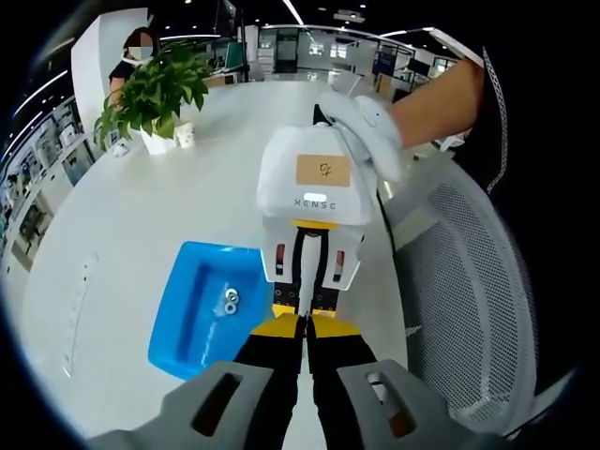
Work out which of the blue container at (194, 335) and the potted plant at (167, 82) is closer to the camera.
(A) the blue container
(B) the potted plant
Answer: (A) the blue container
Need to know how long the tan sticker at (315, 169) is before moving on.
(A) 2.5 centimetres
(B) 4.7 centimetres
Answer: (A) 2.5 centimetres
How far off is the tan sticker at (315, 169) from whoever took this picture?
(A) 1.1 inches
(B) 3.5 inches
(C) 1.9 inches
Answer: (B) 3.5 inches
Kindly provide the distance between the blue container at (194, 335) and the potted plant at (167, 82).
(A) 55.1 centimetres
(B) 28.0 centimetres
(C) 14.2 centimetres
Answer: (A) 55.1 centimetres
